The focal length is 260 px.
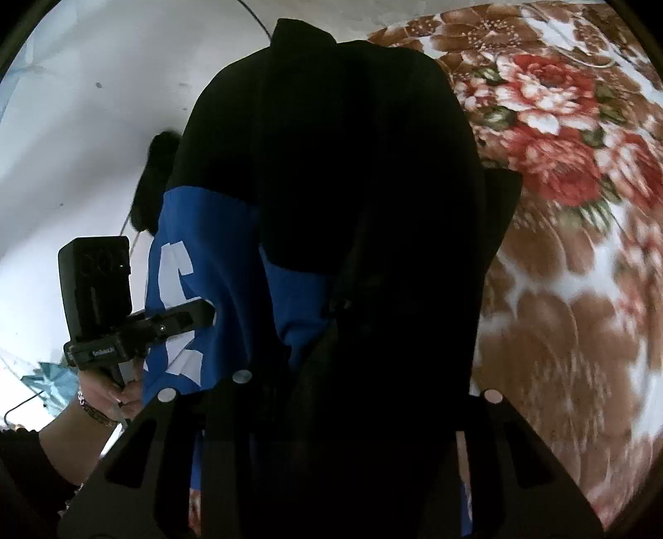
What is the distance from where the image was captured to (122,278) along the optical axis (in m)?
0.18

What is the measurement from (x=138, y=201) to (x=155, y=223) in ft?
0.42

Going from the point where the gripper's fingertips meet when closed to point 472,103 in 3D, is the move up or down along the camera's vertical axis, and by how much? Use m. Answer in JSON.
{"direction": "up", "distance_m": 0.288}

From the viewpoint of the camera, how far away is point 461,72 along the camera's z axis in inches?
11.26

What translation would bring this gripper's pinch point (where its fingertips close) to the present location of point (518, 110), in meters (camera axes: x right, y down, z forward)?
(0.265, -0.262, 0.105)

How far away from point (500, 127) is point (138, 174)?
1317 mm

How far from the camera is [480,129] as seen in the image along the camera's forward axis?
0.903 feet

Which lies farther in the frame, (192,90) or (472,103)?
(192,90)

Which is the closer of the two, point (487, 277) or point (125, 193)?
point (487, 277)

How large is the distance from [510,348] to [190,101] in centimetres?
109.2

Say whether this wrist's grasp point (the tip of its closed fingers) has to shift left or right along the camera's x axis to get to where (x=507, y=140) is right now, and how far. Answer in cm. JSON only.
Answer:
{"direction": "right", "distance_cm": 23.2}

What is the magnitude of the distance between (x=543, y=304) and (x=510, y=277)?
0.149ft

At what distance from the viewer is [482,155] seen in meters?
0.27

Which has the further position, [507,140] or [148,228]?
[148,228]

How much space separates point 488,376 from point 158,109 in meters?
1.25

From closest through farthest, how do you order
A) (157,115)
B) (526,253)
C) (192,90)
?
(526,253) → (192,90) → (157,115)

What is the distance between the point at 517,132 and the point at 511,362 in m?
0.29

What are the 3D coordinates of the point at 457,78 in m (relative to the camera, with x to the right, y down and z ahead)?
(0.207, -0.314, 0.293)

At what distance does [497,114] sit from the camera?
0.26 metres

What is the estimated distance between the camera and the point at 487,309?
0.708 ft

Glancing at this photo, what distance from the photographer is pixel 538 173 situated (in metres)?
0.21

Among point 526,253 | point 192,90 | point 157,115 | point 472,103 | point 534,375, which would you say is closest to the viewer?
point 534,375

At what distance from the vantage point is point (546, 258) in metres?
0.19

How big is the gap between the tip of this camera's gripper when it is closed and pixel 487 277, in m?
0.19

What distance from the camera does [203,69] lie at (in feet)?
1.76

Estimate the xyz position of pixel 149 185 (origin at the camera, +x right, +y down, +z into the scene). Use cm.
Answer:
(-74.8, -33.8, 80.4)

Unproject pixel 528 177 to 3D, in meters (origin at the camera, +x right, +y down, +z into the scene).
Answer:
(0.232, -0.107, 0.220)
